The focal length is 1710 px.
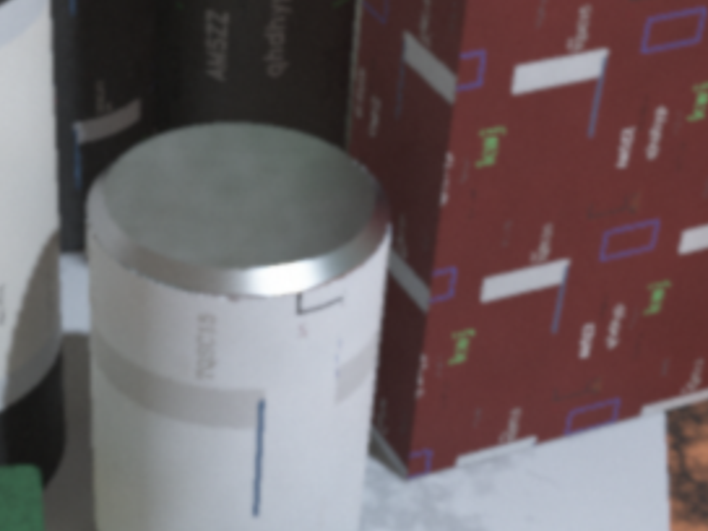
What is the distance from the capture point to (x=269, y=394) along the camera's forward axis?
1.335 feet

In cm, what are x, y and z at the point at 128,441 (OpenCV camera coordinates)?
(-5.6, 4.4, 42.6)

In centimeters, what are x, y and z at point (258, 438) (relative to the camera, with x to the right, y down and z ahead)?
(-2.3, 4.2, 41.4)

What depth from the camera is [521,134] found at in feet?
1.458

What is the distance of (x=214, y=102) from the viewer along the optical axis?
0.589 metres

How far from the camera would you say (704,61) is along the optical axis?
460mm

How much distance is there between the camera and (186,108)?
596 millimetres

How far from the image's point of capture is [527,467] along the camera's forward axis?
509 millimetres

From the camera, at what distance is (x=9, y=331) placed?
0.440m

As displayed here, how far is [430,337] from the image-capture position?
0.470m

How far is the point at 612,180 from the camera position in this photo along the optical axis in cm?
46.9
